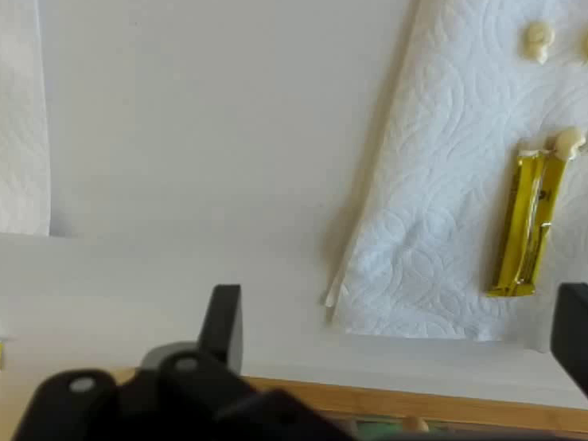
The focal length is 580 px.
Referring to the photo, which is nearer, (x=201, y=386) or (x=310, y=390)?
(x=201, y=386)

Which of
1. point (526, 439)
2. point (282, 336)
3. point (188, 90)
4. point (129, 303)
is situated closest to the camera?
point (526, 439)

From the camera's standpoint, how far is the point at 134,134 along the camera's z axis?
286 mm

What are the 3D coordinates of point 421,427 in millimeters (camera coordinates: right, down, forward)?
(81, 133, 372)

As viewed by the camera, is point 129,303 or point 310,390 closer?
point 129,303

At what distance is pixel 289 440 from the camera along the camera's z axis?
0.283 ft

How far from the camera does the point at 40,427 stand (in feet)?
0.313

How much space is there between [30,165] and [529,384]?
352 mm

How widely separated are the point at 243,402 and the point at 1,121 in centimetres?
23.4

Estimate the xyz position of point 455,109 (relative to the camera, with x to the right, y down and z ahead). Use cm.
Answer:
(8.0, -5.5, 29.1)

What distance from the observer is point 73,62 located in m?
0.265

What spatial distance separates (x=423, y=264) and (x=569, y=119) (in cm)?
11.0

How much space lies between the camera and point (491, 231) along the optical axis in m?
0.335

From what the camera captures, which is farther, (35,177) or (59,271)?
(59,271)

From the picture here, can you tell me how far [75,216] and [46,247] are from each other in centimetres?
2.8

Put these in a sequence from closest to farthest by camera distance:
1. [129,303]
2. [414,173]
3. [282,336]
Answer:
[414,173], [129,303], [282,336]

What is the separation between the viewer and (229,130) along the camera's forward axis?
0.949ft

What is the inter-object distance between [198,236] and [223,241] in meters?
0.014

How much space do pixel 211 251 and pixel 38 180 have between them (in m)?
0.097

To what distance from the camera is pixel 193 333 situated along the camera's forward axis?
0.361 meters

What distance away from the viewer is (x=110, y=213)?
1.016 ft

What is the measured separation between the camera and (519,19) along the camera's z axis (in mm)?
269

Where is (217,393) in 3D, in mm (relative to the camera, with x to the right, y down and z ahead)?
(-14, 31, 105)
